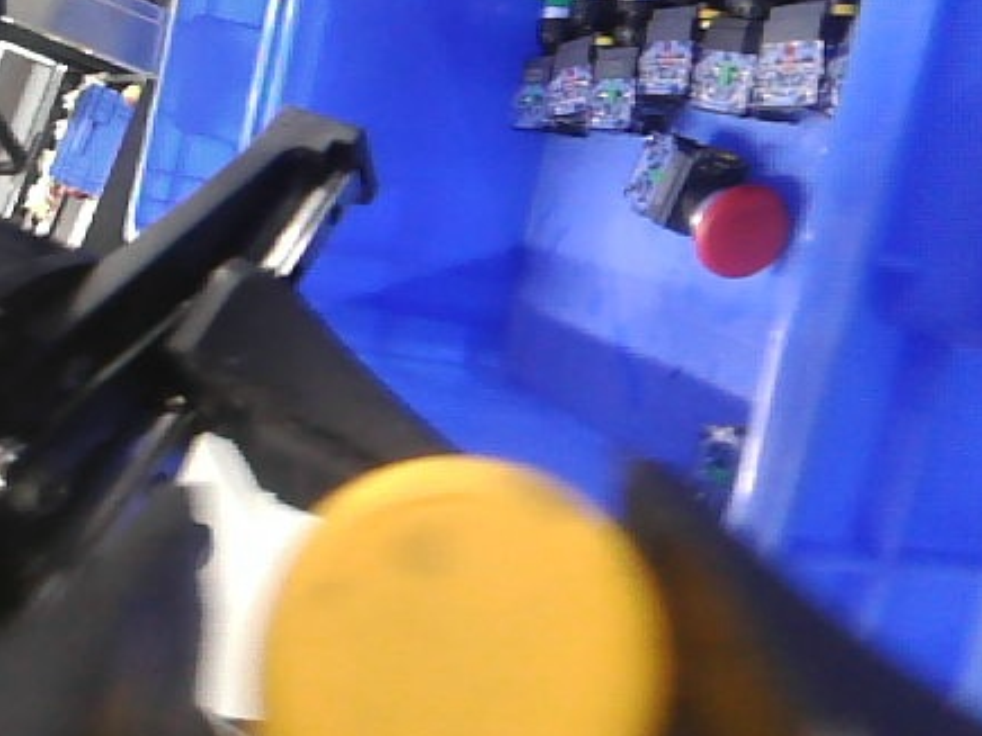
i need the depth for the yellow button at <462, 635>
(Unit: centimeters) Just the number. 9.9
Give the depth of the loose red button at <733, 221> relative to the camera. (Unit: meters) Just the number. 0.429
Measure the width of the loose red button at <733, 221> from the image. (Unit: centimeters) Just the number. 3.9
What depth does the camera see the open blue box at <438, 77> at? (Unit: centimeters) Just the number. 59.5
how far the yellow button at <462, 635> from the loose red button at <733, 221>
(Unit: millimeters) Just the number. 356
